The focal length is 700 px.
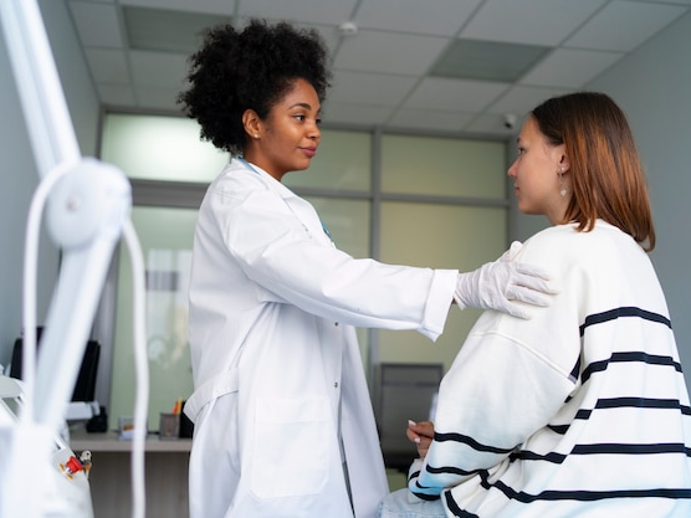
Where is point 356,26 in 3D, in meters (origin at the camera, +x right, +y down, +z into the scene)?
(0.06, -1.24, 3.76)

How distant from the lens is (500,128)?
17.6 ft

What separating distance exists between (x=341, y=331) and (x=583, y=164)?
612 mm

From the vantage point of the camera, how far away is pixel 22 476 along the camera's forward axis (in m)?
0.46

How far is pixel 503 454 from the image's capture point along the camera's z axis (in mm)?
1083

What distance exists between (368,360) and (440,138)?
71.3 inches

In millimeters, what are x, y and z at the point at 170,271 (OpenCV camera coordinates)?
(-1208, 86, 4867)

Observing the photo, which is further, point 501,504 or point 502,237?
point 502,237

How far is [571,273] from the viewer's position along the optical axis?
3.50 ft

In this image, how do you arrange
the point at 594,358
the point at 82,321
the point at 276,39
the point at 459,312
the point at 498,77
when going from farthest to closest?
the point at 459,312 → the point at 498,77 → the point at 276,39 → the point at 594,358 → the point at 82,321

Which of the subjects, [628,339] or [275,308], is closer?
[628,339]

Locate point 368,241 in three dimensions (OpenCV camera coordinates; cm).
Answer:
(17, -13, 525)

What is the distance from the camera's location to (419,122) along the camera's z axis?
17.2 feet

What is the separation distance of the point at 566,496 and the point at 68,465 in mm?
735

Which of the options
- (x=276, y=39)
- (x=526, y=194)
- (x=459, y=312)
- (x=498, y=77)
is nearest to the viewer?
(x=526, y=194)

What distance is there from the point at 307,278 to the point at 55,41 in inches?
103

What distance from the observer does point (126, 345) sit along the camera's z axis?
4807 mm

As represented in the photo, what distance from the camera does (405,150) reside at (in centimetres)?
539

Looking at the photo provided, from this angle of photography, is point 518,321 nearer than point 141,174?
Yes

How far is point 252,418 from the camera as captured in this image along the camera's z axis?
1297mm

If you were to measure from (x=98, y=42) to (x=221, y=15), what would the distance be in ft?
2.69

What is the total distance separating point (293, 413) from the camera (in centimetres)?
133

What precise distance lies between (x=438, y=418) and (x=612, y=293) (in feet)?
1.06
